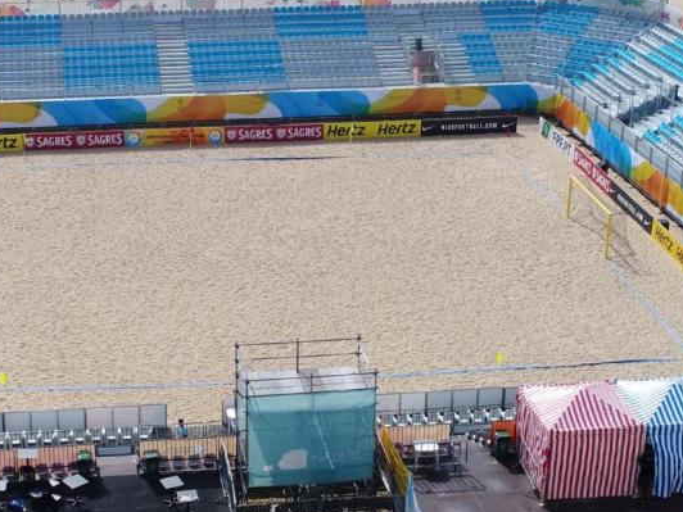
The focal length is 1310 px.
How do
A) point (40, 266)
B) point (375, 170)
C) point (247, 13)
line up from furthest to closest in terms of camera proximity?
point (247, 13)
point (375, 170)
point (40, 266)

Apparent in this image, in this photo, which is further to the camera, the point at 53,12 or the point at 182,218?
the point at 53,12

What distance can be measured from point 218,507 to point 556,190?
2229 cm

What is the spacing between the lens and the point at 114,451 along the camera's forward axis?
77.5ft

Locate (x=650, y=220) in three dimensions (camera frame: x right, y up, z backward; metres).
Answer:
(8.71, 1.02, -37.90)

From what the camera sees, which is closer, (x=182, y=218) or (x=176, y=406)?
(x=176, y=406)

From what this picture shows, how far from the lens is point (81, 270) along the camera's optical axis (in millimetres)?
33960

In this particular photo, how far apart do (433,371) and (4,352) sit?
31.3ft

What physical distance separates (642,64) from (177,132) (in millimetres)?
16684

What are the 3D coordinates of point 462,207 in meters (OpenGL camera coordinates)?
(3.59, 1.46, -39.56)

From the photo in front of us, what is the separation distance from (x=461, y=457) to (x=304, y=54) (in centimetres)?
3046

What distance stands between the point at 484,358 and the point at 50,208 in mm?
15534

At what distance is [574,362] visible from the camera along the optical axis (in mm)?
29415

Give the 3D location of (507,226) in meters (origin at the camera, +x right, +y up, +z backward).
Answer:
(4.71, 0.84, -37.88)

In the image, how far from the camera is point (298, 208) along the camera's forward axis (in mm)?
39200

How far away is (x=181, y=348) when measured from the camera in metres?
29.5

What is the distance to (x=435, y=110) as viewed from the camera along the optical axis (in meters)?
48.9

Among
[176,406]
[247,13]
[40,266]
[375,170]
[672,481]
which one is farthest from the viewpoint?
[247,13]

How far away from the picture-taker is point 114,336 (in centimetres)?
3005

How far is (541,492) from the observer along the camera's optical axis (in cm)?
2167

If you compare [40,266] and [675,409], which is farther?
[40,266]

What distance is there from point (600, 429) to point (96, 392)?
1120cm

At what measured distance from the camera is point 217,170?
43155 mm
